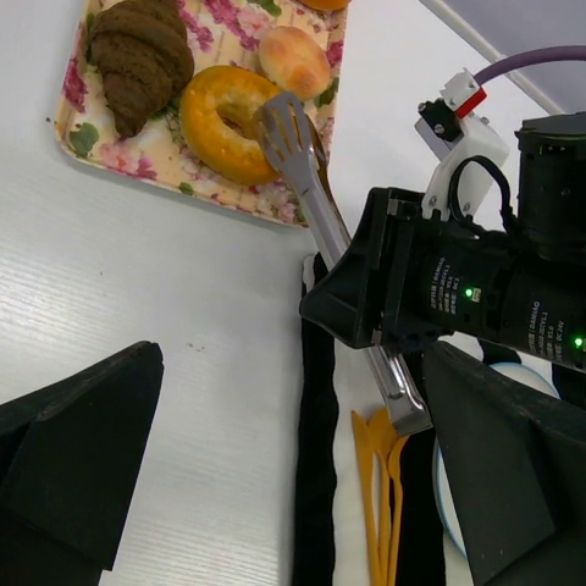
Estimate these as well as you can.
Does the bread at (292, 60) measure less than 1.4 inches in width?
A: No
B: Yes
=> A
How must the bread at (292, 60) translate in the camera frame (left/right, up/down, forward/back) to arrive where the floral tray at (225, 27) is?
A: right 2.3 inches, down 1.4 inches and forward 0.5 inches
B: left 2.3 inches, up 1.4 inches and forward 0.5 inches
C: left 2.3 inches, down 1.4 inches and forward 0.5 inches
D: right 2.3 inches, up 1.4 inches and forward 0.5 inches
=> B
